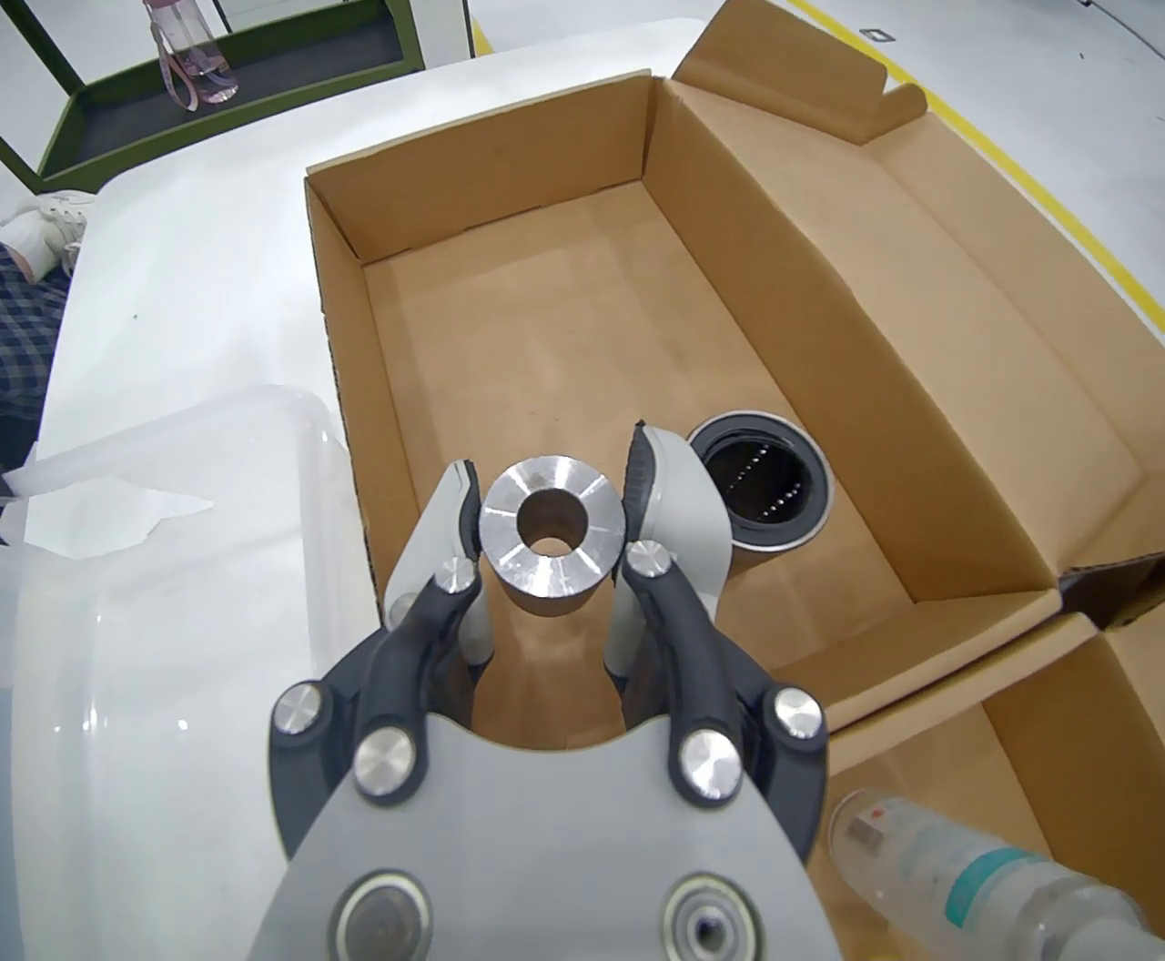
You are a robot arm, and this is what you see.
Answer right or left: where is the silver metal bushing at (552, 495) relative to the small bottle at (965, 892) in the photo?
left

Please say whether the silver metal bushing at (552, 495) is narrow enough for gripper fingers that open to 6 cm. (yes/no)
yes

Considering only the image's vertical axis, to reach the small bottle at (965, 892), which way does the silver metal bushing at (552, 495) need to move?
down

